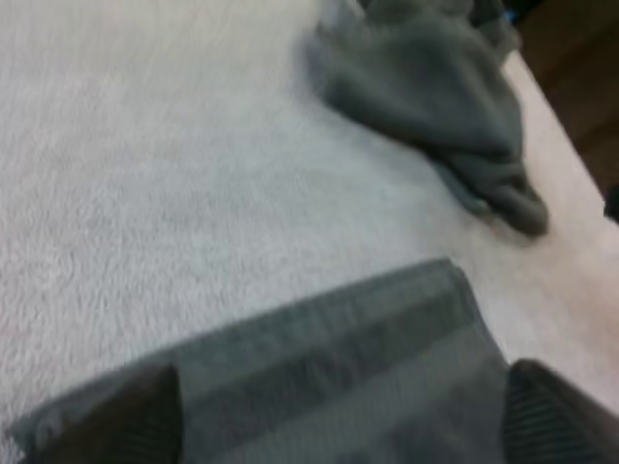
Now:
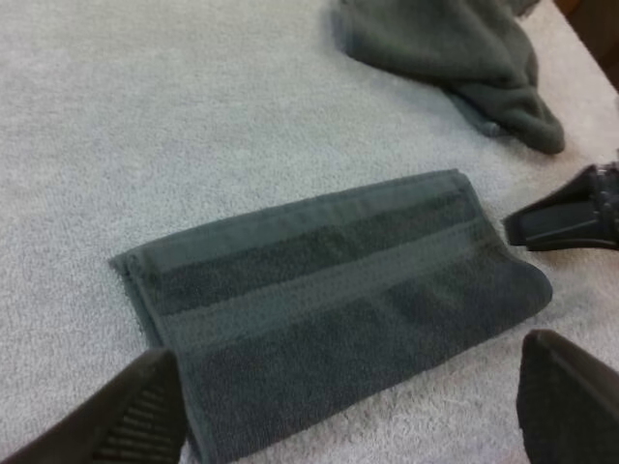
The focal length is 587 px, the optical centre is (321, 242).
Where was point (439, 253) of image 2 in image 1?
[440, 374]
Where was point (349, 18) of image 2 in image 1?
[333, 61]
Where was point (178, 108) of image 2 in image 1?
[112, 170]
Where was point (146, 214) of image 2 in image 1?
[62, 343]
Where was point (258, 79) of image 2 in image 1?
[220, 131]
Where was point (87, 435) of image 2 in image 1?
on the gripper
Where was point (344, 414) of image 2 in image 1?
out of view
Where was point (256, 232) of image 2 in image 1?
[223, 361]
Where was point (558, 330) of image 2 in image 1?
hidden
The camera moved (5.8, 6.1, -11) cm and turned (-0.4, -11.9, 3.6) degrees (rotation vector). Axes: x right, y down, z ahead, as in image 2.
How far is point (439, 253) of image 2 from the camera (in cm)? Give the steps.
In image 1: (440, 374)
Lens distortion: small
Without the rotation = (440, 374) rotated by (0.4, 11.9, -3.6) degrees = (583, 366)
Disparity in x = 583 - 439 = 144 px
Pixels from centre = 583 - 321 = 262 px
Depth = (focal length * move right - pixels from centre * move ahead) / disparity = (587 * 5.8 - 262 * (-11)) / 144 = (3404.6 - (-2882)) / 144 = 6286.6 / 144 = 43.7 cm
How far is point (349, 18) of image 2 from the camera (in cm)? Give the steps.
In image 1: (333, 61)
Lens distortion: small
Without the rotation = (333, 61) rotated by (0.4, 11.9, -3.6) degrees = (445, 48)
Disparity in x = 445 - 349 = 96 px
Pixels from centre = 445 - 321 = 124 px
Depth = (focal length * move right - pixels from centre * move ahead) / disparity = (587 * 5.8 - 124 * (-11)) / 96 = (3404.6 - (-1364)) / 96 = 4768.6 / 96 = 49.7 cm
